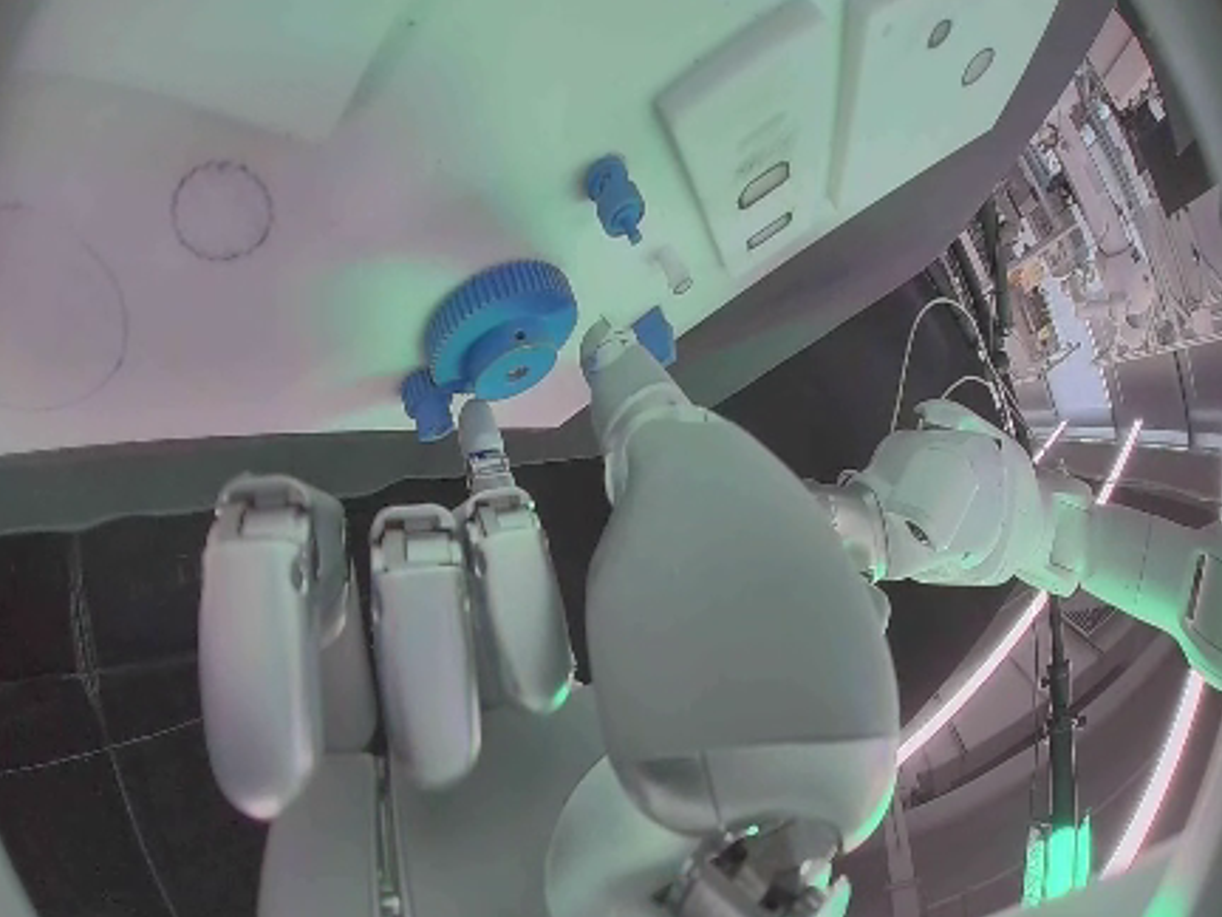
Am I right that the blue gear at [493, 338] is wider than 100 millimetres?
No.
